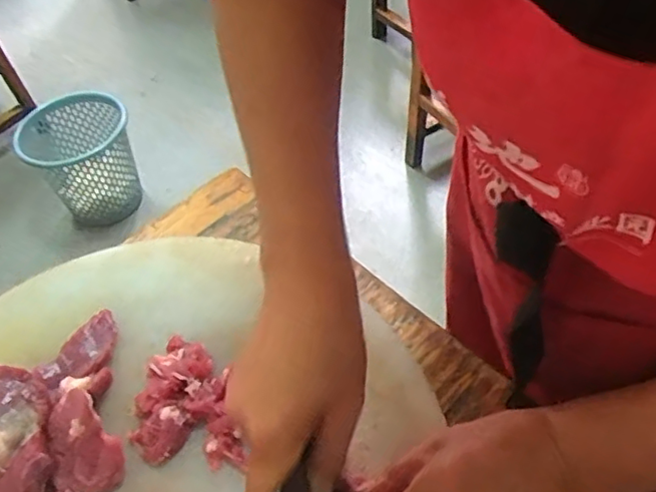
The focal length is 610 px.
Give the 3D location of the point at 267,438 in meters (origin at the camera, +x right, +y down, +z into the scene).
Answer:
(-0.028, 0.090, 0.285)

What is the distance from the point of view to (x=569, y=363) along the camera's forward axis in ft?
1.214

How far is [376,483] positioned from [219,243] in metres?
0.243

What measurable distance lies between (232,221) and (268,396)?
28.6 centimetres

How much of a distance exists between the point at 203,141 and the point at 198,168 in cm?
9.3

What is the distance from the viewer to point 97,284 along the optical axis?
1.612 ft

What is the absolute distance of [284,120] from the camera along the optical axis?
30.9 cm

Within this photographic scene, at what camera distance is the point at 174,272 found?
50.2cm

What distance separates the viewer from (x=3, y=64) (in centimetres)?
173.2

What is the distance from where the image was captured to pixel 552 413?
1.134 feet

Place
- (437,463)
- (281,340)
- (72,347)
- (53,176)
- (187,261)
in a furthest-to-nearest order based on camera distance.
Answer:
(53,176) > (187,261) > (72,347) > (437,463) > (281,340)

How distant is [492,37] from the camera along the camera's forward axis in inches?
6.28

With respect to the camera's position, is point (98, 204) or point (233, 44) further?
point (98, 204)

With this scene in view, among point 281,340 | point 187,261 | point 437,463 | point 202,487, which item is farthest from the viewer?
point 187,261

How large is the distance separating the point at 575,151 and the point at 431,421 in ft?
0.902

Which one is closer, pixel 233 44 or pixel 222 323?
pixel 233 44

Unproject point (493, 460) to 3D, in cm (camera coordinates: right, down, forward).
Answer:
(8.7, 11.4, 32.9)

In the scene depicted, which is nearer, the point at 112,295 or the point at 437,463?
the point at 437,463

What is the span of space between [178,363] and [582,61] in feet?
1.175

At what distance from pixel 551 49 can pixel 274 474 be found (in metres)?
0.224

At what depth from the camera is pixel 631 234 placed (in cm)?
22.1

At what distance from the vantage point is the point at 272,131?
1.019ft

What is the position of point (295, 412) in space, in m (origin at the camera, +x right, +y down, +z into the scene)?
(-0.016, 0.079, 0.289)
